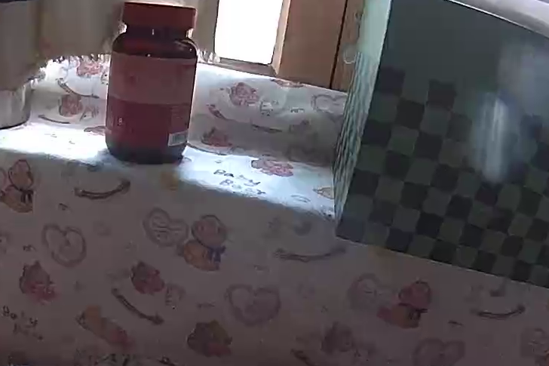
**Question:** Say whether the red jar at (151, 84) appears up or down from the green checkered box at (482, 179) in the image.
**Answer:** up

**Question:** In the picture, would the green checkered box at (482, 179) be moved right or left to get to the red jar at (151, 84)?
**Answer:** left

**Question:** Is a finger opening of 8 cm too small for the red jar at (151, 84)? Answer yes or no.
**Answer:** no

